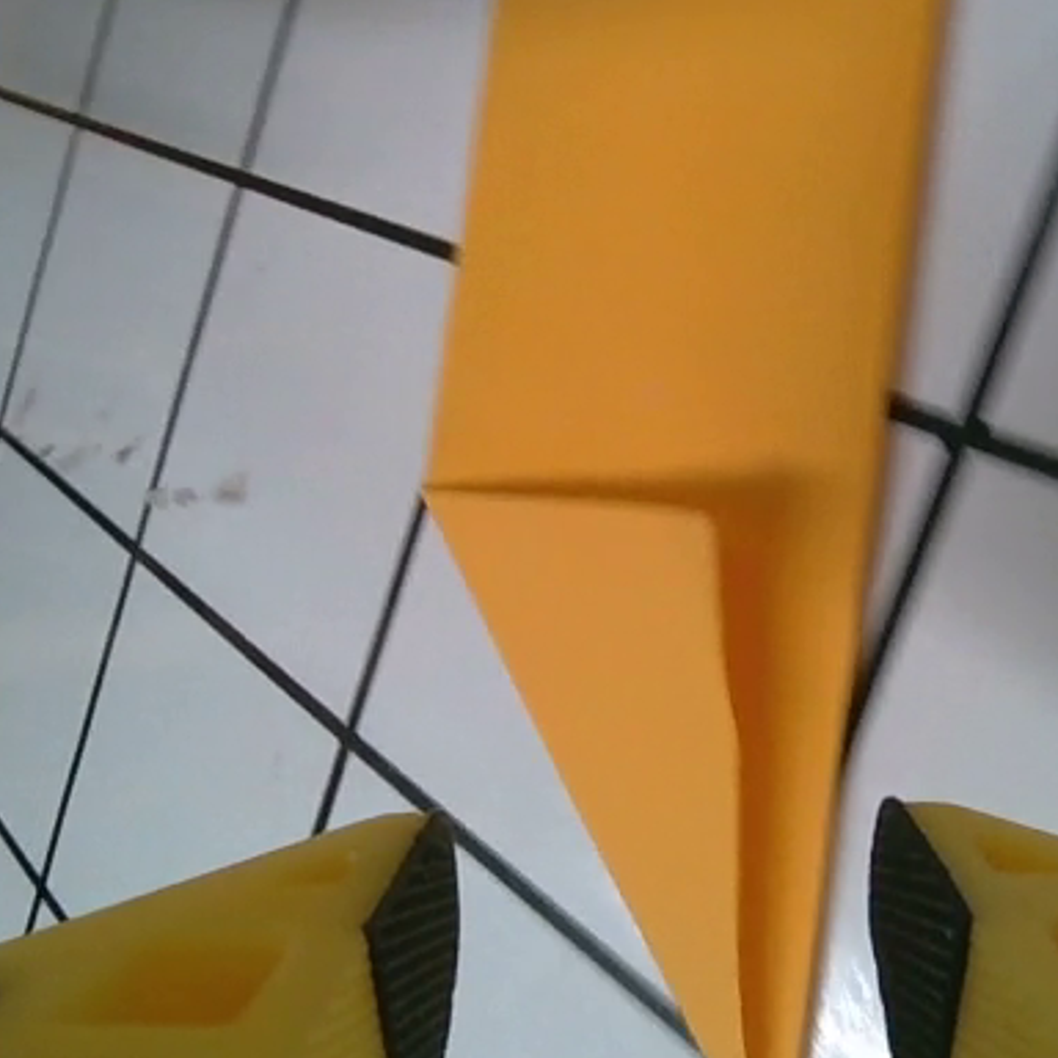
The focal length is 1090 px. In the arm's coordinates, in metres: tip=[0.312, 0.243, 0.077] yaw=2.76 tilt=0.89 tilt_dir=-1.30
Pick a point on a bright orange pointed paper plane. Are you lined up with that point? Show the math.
Bright orange pointed paper plane: at (706, 139)
Where the gripper would land if lowered vertically: (962, 797)
Offset right in the image ≈ -0.034 m
Offset up in the image ≈ 0.104 m
Image right, in the arm's axes = (cos(yaw), sin(yaw)) = (cos(2.76), sin(2.76)) = (-0.928, 0.372)
Image up, in the arm's axes = (-sin(yaw), cos(yaw)) = (-0.372, -0.928)
Move = offset right · image right + offset up · image up = -0.034 · (-0.928, 0.372) + 0.104 · (-0.372, -0.928) = (-0.007, -0.109) m
Goal = tip + move = (0.312, 0.243) + (-0.007, -0.109) = (0.305, 0.134) m
Distance to move = √((-0.007)² + (-0.109)²) = 0.109 m
Lined up (within 0.02 m)? 0.109 ≥ 0.02, so no
